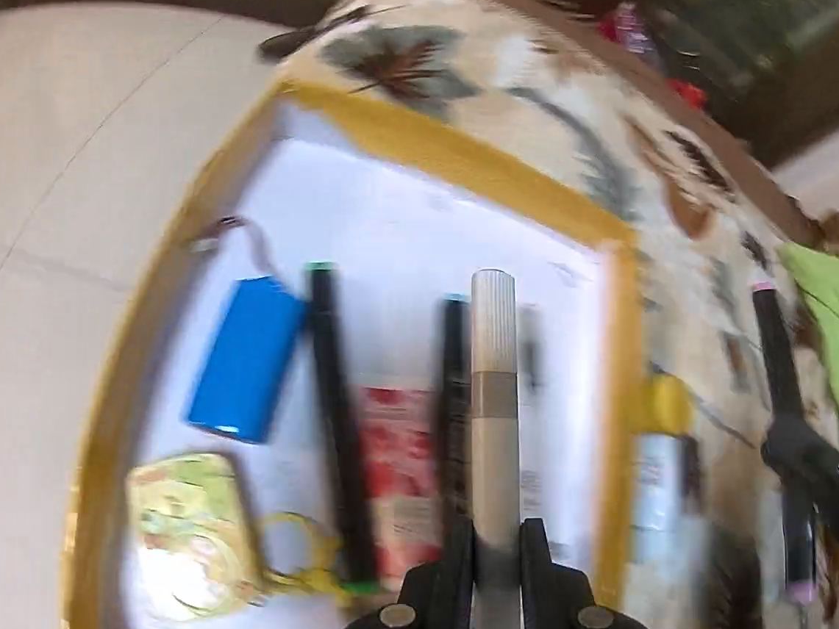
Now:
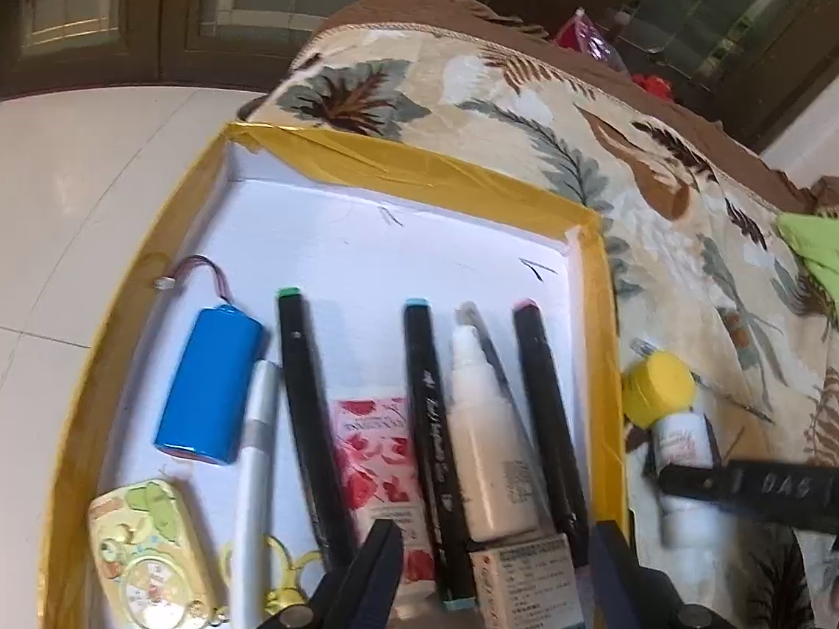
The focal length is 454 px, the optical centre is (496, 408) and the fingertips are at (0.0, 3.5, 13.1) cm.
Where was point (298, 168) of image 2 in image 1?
[346, 136]
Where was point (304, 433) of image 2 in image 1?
[334, 420]
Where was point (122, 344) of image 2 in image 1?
[154, 308]
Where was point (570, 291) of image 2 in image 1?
[598, 303]
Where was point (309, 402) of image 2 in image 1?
[341, 389]
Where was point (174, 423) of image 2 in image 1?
[208, 399]
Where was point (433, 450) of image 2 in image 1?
[455, 449]
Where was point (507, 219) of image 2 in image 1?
[546, 220]
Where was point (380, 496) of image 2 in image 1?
[399, 488]
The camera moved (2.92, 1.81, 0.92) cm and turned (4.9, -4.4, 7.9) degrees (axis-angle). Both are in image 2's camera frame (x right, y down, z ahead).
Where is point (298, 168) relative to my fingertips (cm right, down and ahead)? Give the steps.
Same point in image 1: (346, 136)
Lens distortion: too large to triangulate
Depth ~ 21.4 cm
Right of the camera ~ -11.2 cm
Down from the camera ~ -13.7 cm
From the fingertips = (right, down, depth) - fingertips = (-11.2, -13.7, 21.4) - (0.0, 3.5, 13.1) = (-11.2, -17.2, 8.3) cm
Between the fingers? no
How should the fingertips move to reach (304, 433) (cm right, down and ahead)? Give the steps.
Same point in image 1: (334, 420)
Lens distortion: too large to triangulate
Depth ~ 17.3 cm
Right of the camera ~ -7.8 cm
Down from the camera ~ 1.0 cm
From the fingertips = (right, down, depth) - fingertips = (-7.8, 1.0, 17.3) - (0.0, 3.5, 13.1) = (-7.8, -2.5, 4.2) cm
Between the fingers? no
